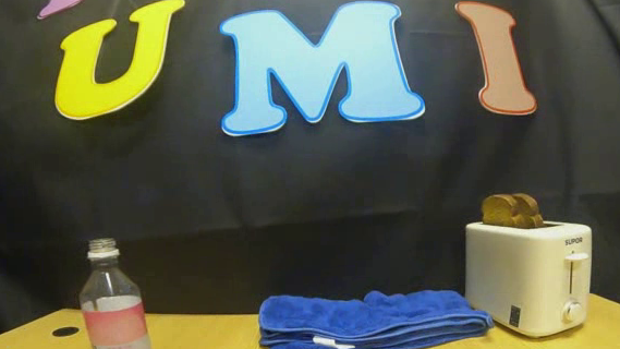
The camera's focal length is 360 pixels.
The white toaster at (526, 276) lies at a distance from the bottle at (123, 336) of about 48.9 cm.
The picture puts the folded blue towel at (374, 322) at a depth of 45.8 cm.
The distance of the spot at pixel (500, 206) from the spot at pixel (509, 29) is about 56.2 cm.
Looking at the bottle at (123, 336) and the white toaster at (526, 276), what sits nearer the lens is the bottle.
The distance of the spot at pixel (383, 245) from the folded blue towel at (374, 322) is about 20.8 cm.
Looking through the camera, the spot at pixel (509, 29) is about 71.6 cm away.
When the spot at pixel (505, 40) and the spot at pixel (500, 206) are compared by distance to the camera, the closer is the spot at pixel (500, 206).
